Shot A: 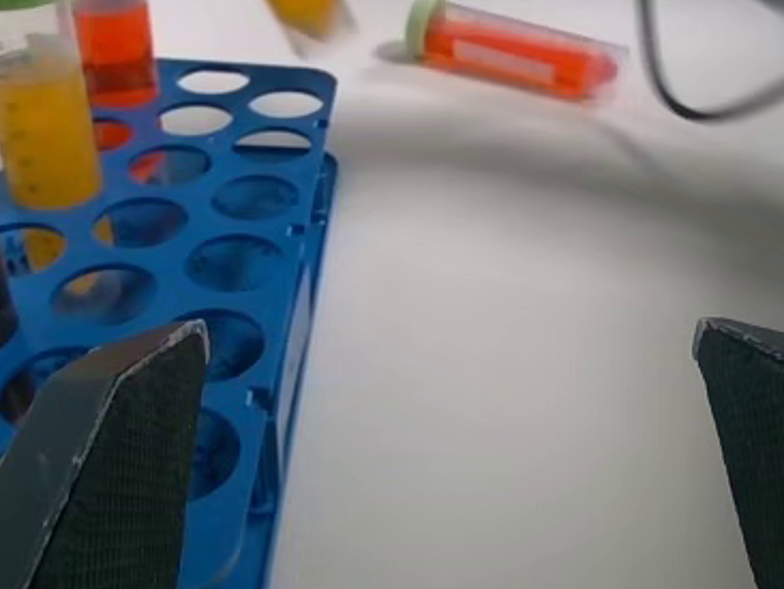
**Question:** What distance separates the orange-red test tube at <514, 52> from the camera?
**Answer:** 16.8 inches.

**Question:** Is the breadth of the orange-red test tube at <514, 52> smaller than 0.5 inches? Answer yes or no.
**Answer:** No.

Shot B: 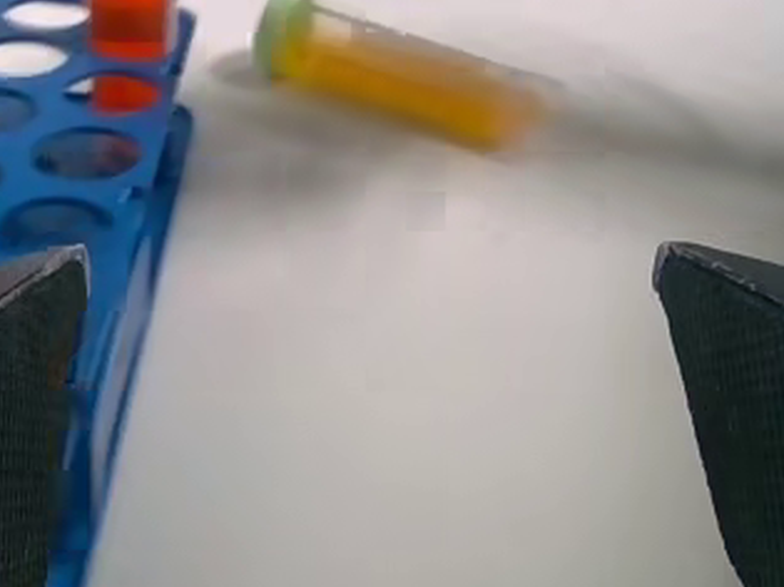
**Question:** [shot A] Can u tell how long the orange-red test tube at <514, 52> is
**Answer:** 4.3 inches.

